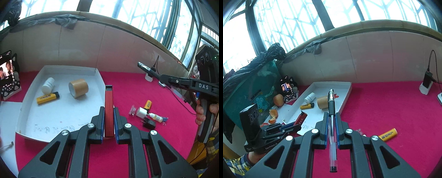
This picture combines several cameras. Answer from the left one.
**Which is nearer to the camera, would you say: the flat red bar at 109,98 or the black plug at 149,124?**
flat red bar

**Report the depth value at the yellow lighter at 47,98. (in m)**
0.202

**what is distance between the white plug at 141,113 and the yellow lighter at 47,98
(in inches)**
11.7

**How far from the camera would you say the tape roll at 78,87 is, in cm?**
24.2

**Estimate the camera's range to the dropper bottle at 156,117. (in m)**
0.260

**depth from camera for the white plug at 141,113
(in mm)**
252

